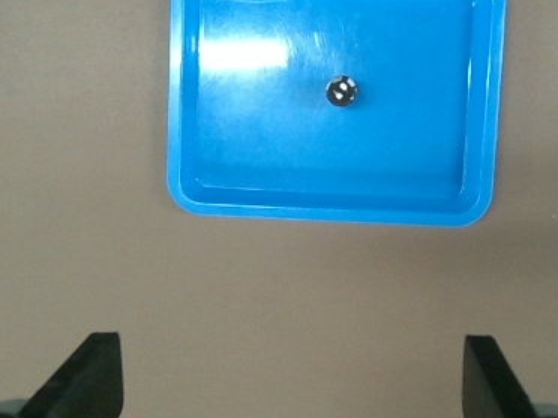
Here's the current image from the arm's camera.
pointing at the blue tray near x=335, y=83: required horizontal and vertical move
1.6 cm right, then 9.0 cm up
Determine the axial distance between the fingertips and the blue tray near x=335, y=83.
~41.1 cm
